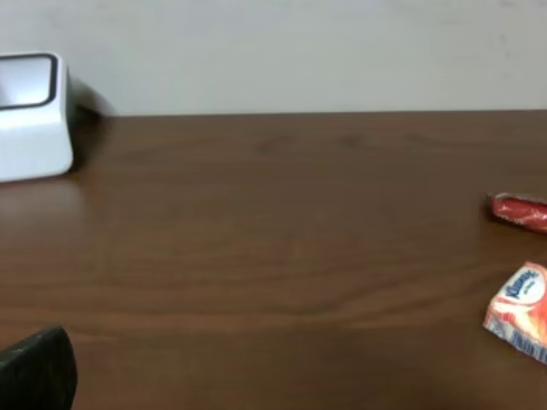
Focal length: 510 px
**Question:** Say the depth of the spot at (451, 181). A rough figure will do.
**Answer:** 47 cm.

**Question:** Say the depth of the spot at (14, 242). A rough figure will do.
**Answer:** 42 cm.

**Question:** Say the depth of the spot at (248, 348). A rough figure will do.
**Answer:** 32 cm.

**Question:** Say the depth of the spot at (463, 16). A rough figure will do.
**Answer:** 56 cm.

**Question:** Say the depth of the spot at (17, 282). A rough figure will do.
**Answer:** 38 cm.

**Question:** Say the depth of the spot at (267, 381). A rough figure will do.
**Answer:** 30 cm.

